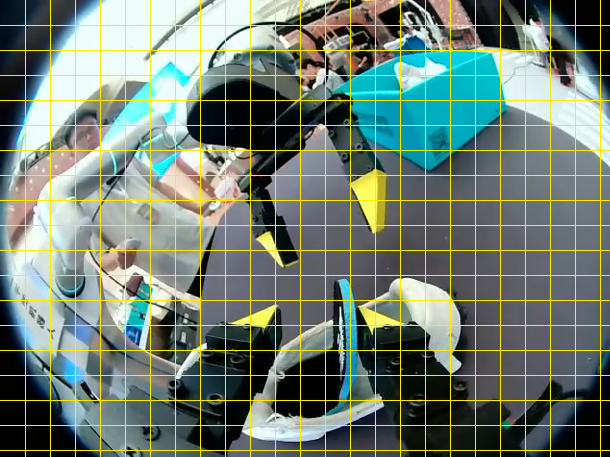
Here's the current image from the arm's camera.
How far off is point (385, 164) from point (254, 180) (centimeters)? approx. 28.4 cm
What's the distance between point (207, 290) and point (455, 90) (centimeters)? approx. 74.3 cm
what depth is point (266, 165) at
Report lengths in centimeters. approx. 17.5 cm
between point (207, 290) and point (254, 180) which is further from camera point (207, 290)
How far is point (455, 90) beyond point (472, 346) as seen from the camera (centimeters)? approx. 7.0 cm
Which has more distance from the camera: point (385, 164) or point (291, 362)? point (385, 164)
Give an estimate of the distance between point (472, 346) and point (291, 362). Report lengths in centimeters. approx. 17.0 cm
